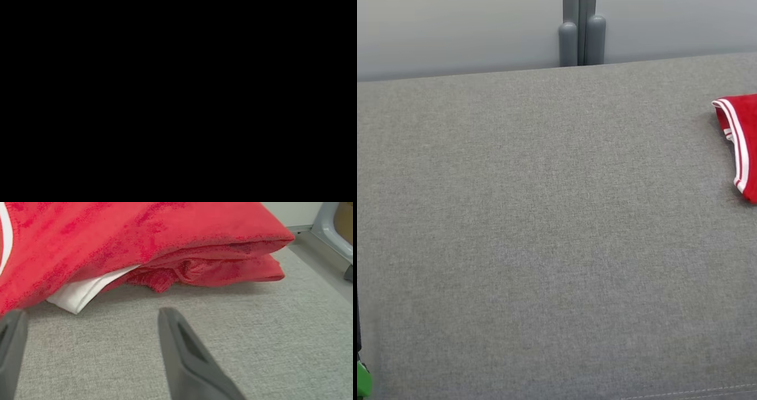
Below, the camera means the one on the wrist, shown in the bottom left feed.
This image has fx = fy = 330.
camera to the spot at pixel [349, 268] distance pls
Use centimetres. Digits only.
94.2
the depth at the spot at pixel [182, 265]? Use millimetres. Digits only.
263
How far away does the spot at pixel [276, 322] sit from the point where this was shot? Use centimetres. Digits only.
28.3
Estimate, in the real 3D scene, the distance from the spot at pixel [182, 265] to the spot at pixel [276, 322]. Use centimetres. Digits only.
8.4
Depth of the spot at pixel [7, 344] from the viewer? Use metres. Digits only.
0.083
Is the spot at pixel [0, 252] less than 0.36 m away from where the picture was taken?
Yes
